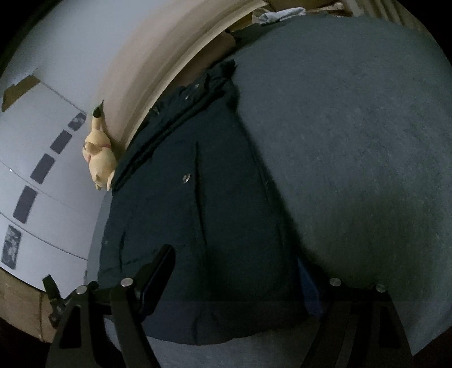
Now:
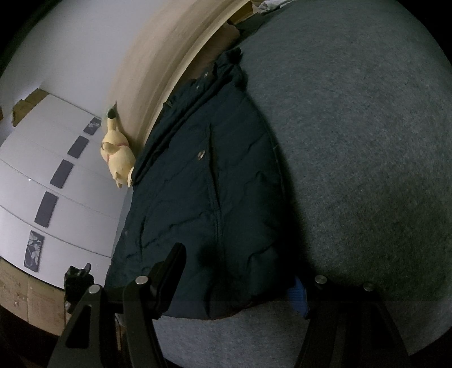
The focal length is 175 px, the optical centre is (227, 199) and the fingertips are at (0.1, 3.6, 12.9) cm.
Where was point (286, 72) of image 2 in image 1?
[282, 97]
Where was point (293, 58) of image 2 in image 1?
[292, 83]
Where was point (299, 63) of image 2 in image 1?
[297, 90]
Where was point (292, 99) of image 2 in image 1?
[286, 132]
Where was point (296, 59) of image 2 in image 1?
[294, 84]
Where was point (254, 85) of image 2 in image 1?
[246, 106]
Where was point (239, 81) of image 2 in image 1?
[231, 99]
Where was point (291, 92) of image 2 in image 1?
[286, 123]
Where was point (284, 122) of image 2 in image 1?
[275, 157]
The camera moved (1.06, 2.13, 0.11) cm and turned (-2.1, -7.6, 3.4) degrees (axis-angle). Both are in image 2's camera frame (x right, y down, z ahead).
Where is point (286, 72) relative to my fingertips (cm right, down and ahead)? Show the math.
Match in image 1: (282, 97)
Lens distortion: too large to triangulate
Estimated depth ≈ 16.0 cm
Right of the camera ≈ 7.0 cm
Down from the camera ≈ -15.2 cm
Offset = (right, down, depth) - fingertips = (7.0, -15.2, 16.0) - (0.1, 3.6, 12.9) = (6.9, -18.8, 3.1) cm
Is that point where the fingertips would close? no
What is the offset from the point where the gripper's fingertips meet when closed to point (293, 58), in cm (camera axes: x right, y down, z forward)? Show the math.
Match in image 1: (292, 83)
Lens distortion: too large to triangulate
Estimated depth ≈ 15.8 cm
Right of the camera ≈ 8.5 cm
Down from the camera ≈ -18.0 cm
Offset = (right, down, depth) - fingertips = (8.5, -18.0, 15.8) - (0.1, 3.6, 12.9) = (8.4, -21.6, 2.9) cm
Is that point where the fingertips would close? no
